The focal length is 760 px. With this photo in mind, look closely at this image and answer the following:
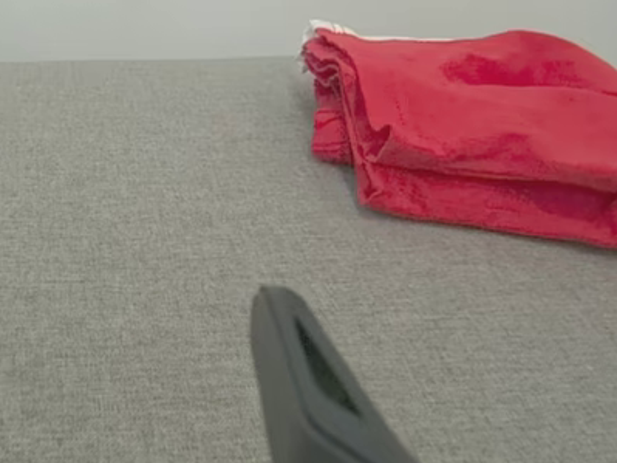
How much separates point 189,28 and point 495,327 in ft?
1.476

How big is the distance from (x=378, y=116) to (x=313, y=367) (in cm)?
21.6

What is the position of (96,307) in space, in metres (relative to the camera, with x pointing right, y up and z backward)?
(-0.066, -0.024, -0.233)

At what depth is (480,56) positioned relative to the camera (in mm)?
368

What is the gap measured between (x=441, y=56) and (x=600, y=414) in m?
0.174

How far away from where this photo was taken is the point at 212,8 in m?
0.632

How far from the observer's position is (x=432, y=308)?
0.864ft

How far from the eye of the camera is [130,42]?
0.625 meters

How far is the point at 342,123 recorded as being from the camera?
33.2 cm

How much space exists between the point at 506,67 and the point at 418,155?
0.103 meters

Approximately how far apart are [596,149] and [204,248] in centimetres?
14.7

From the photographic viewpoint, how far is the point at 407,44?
0.365 metres

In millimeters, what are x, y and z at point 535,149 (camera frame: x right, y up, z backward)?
(79, 29, -299)

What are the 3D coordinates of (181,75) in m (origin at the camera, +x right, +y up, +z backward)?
(-0.071, 0.089, -0.425)

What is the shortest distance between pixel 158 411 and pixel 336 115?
0.173 metres

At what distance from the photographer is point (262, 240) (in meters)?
0.279

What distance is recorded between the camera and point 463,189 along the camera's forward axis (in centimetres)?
30.4

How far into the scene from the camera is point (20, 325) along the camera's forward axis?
219mm
